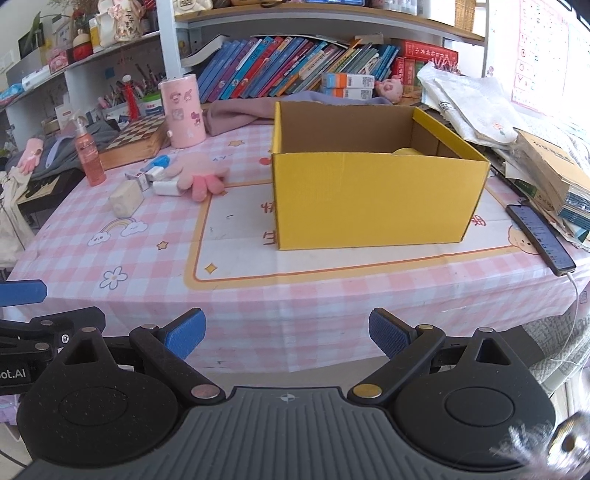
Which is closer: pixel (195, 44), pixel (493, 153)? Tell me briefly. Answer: I'd say pixel (493, 153).
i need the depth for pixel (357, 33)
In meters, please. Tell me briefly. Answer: Its depth is about 0.686 meters.
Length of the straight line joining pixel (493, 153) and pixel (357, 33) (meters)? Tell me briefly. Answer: Best guess: 0.578 meters.
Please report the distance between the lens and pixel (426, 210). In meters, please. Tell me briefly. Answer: Looks like 0.273 meters.
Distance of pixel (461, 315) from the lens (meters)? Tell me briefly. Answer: It's roughly 0.310 meters from the lens.
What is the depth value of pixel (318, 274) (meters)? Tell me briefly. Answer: Its depth is about 0.285 meters.
